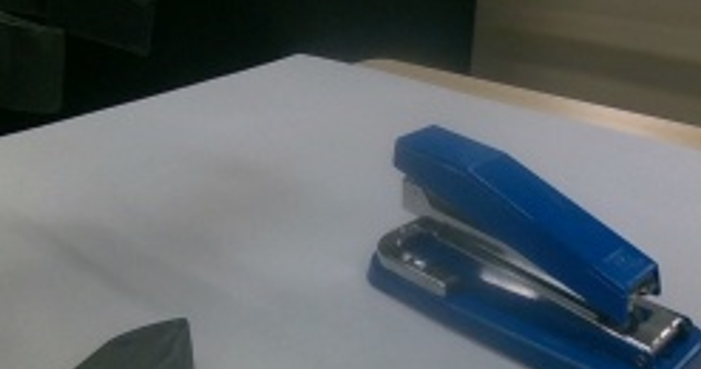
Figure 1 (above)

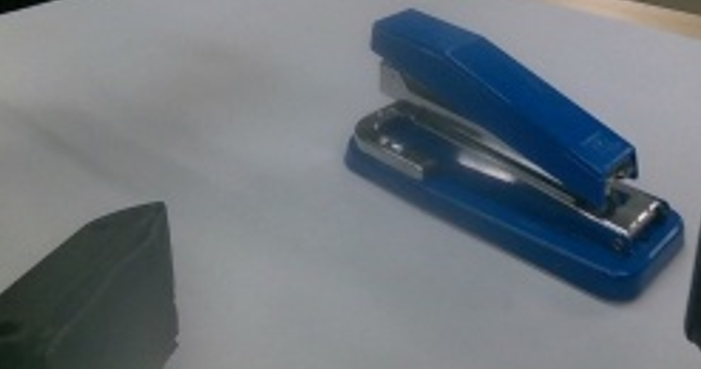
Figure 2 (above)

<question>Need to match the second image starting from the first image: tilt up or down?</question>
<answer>Down</answer>
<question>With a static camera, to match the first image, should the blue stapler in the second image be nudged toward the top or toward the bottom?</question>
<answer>Toward the bottom</answer>
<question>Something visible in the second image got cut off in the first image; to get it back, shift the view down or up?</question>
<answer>Down</answer>
